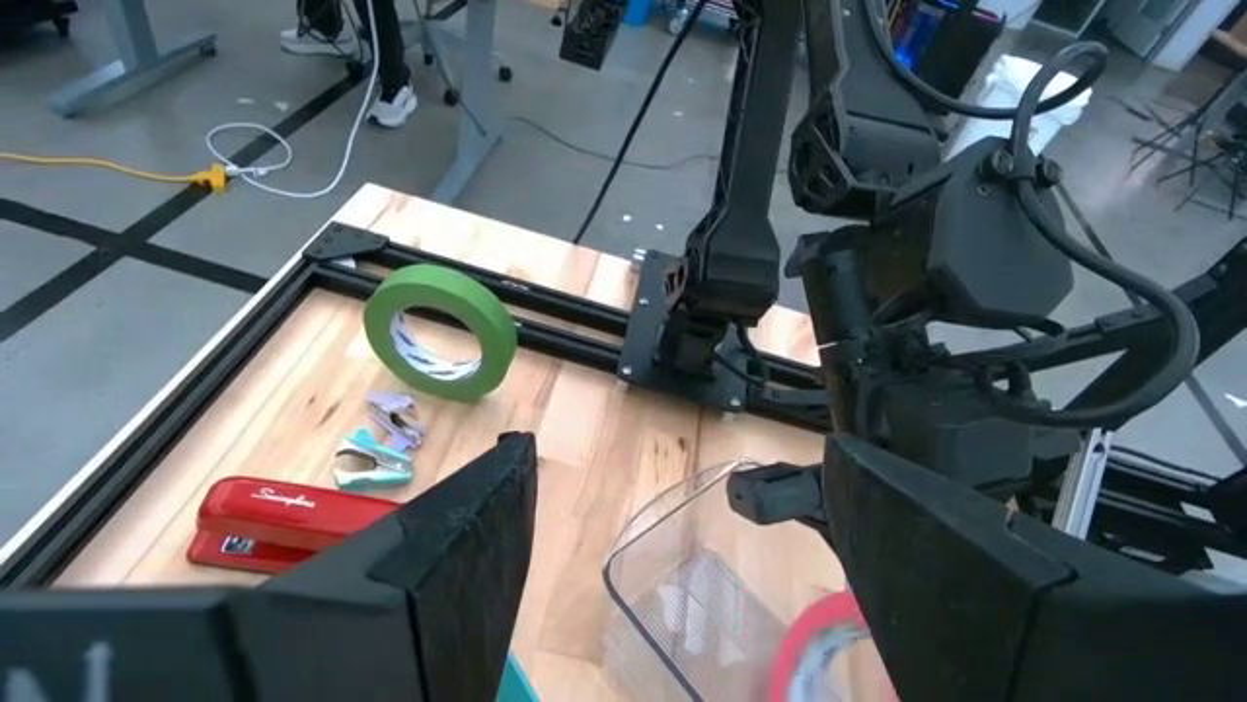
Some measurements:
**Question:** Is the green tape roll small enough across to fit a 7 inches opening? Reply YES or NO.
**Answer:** YES.

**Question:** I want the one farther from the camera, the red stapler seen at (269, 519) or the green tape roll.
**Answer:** green tape roll

